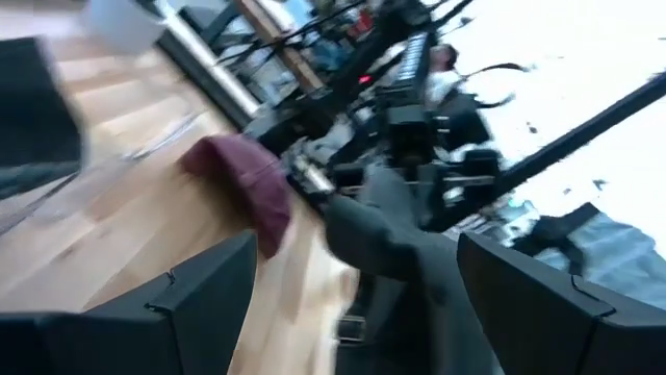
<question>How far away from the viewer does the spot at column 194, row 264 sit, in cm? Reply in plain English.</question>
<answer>The estimated depth of the spot at column 194, row 264 from the camera is 7.9 centimeters.</answer>
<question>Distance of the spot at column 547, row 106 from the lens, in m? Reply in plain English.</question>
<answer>In camera coordinates, the spot at column 547, row 106 has a depth of 3.840 meters.</answer>
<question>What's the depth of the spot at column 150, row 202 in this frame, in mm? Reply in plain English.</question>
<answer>The camera is separated from the spot at column 150, row 202 by 395 millimeters.</answer>
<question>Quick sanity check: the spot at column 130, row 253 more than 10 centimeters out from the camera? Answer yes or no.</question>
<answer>yes</answer>
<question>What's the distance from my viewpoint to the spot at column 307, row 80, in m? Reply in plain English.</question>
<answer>The spot at column 307, row 80 is at a depth of 1.665 meters.</answer>
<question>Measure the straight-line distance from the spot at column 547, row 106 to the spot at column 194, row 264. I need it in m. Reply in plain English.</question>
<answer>distance from the spot at column 547, row 106 to the spot at column 194, row 264 is roughly 4.607 meters</answer>
